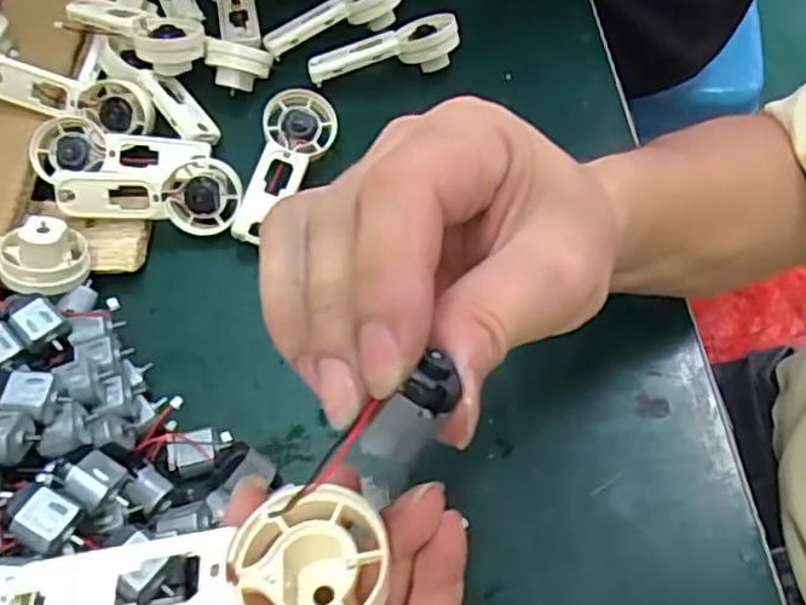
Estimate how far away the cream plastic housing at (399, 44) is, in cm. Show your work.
Opposite edges: (313, 83), (460, 34)
Physical span ≈ 9.6 cm
Span in pixels = √((460 − 313)² + (83 − 34)²) = 155 px
Focal length ≈ 730 px
Depth = focal length × physical span ÷ span in pixels = 730 × 9.6 ÷ 155 = 45.2 cm
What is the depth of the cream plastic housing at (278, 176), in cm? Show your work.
Opposite edges: (300, 88), (257, 245)
Physical span ≈ 9.0 cm
Span in pixels = √((300 − 257)² + (245 − 88)²) = 163 px
Depth = focal length × physical span ÷ span in pixels = 730 × 9.0 ÷ 163 = 40.3 cm
